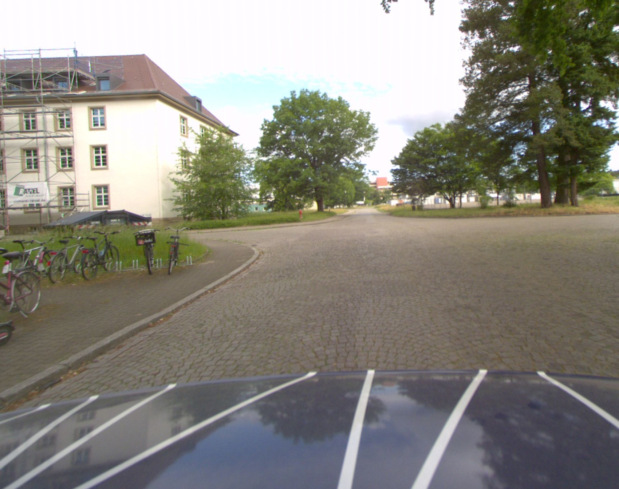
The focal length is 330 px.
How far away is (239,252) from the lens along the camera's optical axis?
13.6 metres

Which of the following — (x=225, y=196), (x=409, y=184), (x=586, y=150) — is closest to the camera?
(x=586, y=150)

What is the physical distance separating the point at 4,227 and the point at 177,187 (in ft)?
47.3

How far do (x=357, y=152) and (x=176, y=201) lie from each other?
26.5 m

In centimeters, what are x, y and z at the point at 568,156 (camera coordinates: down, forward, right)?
(-716, 2352, 2161)

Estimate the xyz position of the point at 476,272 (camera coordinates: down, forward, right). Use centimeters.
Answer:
(65, 696, 375)

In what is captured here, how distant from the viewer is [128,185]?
32.4 m

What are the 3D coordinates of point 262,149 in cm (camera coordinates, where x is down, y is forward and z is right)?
(-1360, 4787, -626)

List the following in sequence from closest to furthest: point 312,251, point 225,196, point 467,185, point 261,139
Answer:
point 312,251 → point 225,196 → point 467,185 → point 261,139

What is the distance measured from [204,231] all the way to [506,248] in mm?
23492

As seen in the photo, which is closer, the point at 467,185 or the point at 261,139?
the point at 467,185

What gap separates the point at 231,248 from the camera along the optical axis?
50.1 feet

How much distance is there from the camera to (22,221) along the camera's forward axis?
113 feet

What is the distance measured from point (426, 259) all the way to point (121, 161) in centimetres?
3127

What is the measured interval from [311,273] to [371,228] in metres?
11.9

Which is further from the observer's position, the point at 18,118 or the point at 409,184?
the point at 409,184

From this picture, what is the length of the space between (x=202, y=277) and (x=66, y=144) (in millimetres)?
31382

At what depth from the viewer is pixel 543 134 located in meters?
17.9

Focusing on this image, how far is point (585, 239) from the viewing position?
10.5 meters

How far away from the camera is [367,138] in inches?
1756

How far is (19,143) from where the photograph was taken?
33.7 meters

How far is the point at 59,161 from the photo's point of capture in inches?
1300
